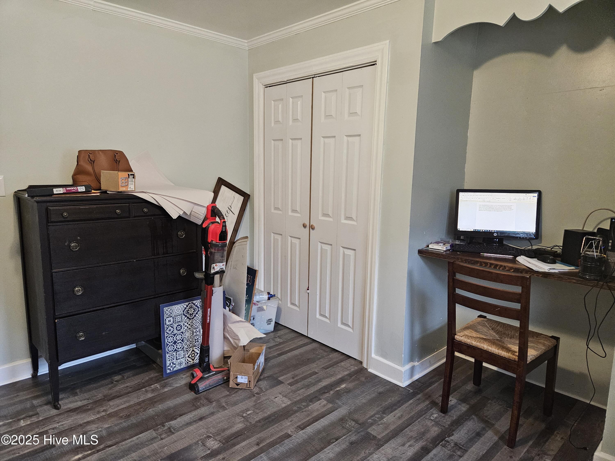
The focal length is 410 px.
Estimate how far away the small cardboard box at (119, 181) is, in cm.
257.4
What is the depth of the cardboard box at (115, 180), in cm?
257.4
